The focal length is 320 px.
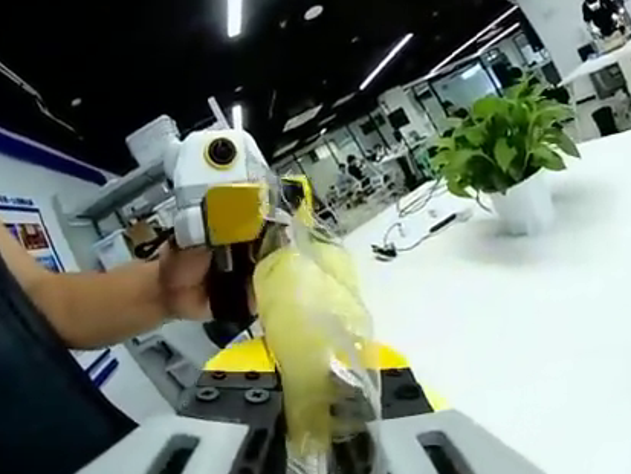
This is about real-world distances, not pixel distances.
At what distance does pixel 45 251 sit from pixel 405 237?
2.154 m

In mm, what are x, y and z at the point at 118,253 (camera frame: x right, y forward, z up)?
(-1406, 2002, -154)

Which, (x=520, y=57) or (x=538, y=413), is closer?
(x=538, y=413)

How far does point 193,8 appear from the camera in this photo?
6.476 ft

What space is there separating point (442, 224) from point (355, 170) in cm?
491.6

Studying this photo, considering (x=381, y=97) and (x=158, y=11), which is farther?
(x=381, y=97)

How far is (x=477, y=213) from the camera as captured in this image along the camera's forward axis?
3.050ft

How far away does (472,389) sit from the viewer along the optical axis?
369 millimetres

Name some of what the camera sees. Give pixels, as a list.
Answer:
- yellow plastic bag [309,309]

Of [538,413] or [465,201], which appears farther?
[465,201]

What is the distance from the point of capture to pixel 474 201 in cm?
104.3

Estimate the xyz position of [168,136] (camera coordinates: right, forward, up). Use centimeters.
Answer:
(-109.5, 213.3, 72.3)

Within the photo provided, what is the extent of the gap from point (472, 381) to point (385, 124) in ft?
18.636

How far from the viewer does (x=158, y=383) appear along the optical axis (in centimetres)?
210.1

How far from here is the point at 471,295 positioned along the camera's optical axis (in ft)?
1.898

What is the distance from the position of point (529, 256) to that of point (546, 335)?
9.54 inches

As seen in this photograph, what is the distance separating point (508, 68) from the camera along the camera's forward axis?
4.422 m

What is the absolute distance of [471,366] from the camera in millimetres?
411
